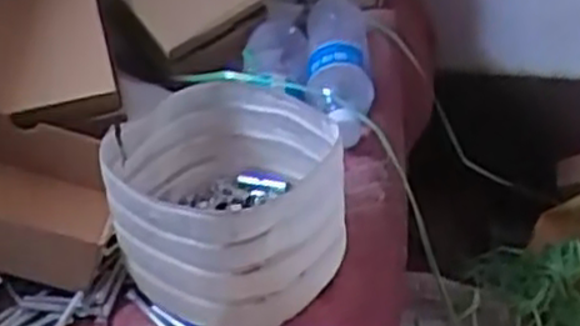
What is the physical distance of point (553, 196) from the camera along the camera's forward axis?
1.271 meters

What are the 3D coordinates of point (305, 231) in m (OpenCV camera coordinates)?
(0.011, 0.047, 0.578)

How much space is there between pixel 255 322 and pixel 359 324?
3.24 inches

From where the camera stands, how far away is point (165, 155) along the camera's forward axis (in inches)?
26.42

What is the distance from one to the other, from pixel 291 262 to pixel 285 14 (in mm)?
423

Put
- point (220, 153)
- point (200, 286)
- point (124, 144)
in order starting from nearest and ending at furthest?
point (200, 286)
point (124, 144)
point (220, 153)

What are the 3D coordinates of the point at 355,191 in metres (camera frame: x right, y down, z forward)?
(0.057, 0.025, 0.741)

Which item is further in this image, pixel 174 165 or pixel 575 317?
pixel 575 317

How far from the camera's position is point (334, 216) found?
60.3cm

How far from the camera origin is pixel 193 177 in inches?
27.77

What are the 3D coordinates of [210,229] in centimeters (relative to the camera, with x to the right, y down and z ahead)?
(-5.0, 4.2, 53.8)

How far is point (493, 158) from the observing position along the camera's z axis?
1193 millimetres

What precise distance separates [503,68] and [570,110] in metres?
0.117

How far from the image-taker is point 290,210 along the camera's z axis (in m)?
0.558

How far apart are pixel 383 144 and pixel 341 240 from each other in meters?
0.180

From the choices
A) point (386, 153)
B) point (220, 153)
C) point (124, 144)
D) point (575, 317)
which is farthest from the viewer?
point (575, 317)

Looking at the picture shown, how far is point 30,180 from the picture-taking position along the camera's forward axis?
735mm

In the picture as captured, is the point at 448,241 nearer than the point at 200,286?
No

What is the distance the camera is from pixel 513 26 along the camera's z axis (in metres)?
1.097

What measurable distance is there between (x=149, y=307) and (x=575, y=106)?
786 mm

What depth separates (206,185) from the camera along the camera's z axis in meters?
0.720

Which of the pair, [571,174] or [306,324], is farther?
[571,174]

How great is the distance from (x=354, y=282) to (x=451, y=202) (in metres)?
0.657
